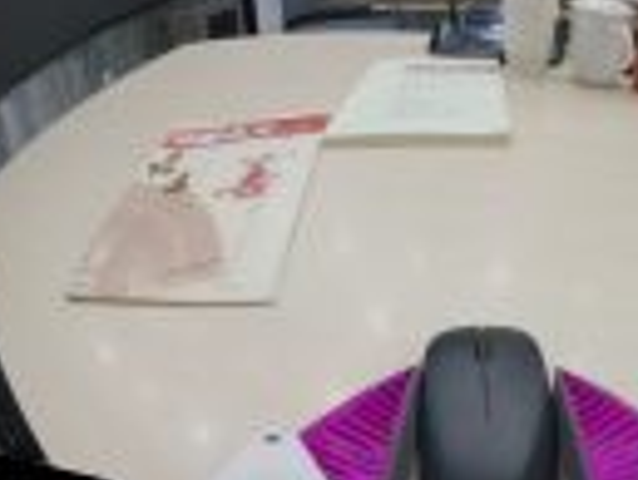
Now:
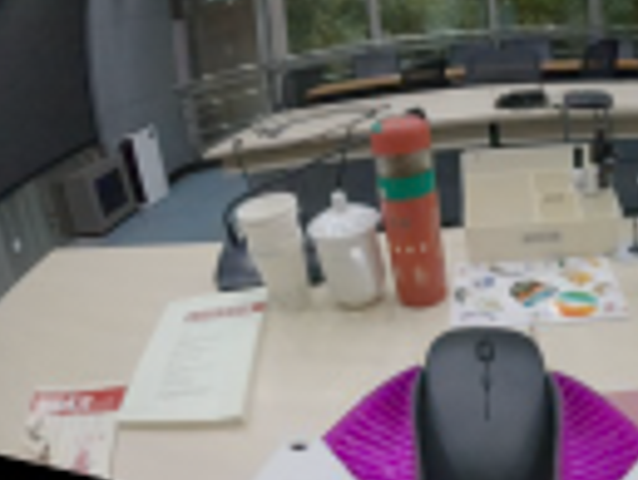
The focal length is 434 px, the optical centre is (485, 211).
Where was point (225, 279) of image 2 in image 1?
[444, 48]
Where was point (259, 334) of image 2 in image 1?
[504, 83]
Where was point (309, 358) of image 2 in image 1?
[561, 109]
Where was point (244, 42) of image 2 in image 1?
out of view
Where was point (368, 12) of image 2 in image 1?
out of view
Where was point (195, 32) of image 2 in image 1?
out of view
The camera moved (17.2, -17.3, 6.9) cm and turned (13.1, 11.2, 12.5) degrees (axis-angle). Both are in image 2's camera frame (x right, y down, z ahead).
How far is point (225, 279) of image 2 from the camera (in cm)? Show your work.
Match in image 1: (444, 48)
Lens distortion: too large to triangulate
Estimated depth ≈ 56.5 cm
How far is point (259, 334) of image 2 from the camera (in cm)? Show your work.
Match in image 1: (504, 83)
Lens distortion: too large to triangulate
Estimated depth ≈ 46.3 cm
